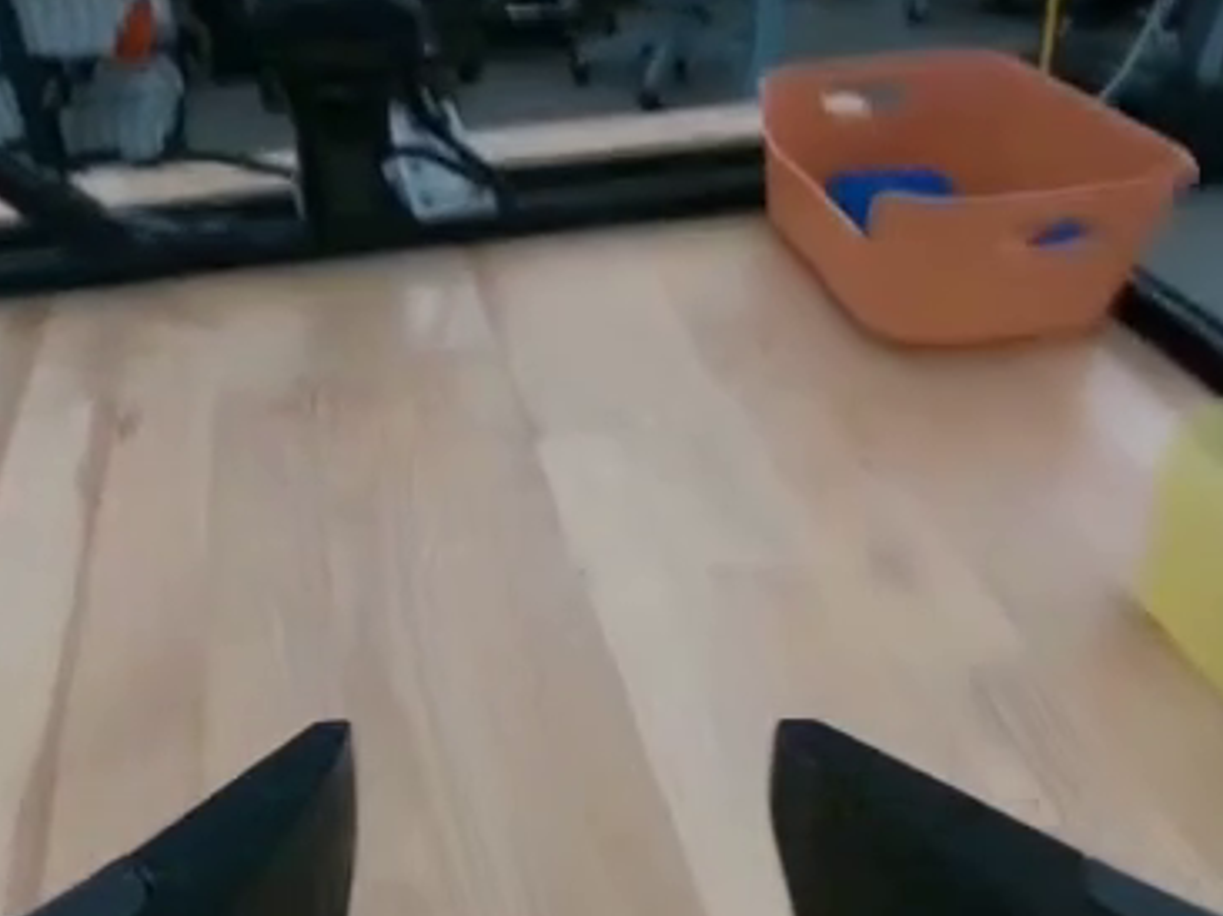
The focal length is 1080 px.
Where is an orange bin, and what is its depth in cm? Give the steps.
Location: (990, 265)
Endpoints: (770, 197), (1171, 197)
Apparent size = 1171 - 770 = 401 px
Physical size: about 18.8 cm
Depth = focal length * physical size / apparent size = 1080 * 18.8 / 401 = 50.6 cm
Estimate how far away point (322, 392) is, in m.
0.51
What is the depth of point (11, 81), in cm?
264.8
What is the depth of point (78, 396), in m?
0.52
